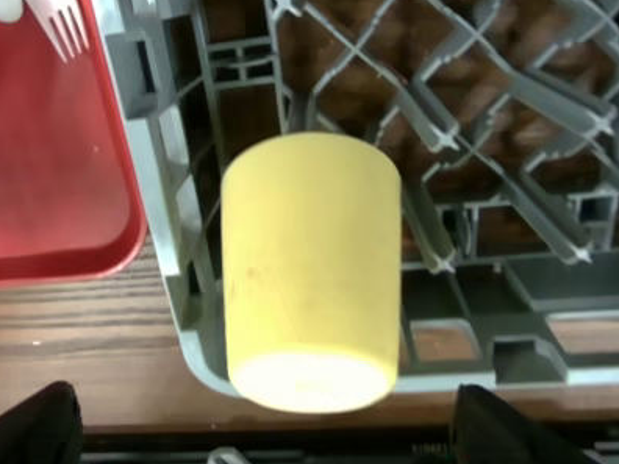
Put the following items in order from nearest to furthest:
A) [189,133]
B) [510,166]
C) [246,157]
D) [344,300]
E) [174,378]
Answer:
[344,300] → [246,157] → [189,133] → [510,166] → [174,378]

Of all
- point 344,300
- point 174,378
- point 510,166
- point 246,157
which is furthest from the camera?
point 174,378

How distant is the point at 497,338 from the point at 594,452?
0.187 meters

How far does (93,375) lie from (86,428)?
0.059 meters

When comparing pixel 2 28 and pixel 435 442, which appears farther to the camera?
pixel 435 442

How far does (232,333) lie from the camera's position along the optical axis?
174 millimetres

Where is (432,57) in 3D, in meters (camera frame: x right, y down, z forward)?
(0.058, -0.084, 0.247)

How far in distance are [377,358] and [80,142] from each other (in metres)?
0.209

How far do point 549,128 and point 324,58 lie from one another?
0.124m

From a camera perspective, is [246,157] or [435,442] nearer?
[246,157]

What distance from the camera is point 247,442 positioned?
1.246ft

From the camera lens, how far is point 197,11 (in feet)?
0.766

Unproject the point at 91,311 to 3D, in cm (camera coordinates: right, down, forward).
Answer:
(-15.0, 5.5, 33.7)

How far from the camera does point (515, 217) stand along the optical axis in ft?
0.974

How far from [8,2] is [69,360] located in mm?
242

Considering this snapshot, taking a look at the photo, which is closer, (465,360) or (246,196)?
(246,196)

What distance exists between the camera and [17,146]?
0.279 metres

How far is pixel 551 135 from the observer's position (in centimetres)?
27.2

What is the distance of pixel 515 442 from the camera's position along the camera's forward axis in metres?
0.075

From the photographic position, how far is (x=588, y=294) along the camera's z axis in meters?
0.264

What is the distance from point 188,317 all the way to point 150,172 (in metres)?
0.069

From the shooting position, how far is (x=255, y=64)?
0.815 feet

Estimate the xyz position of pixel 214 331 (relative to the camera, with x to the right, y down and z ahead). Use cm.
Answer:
(-4.3, 4.5, 22.6)
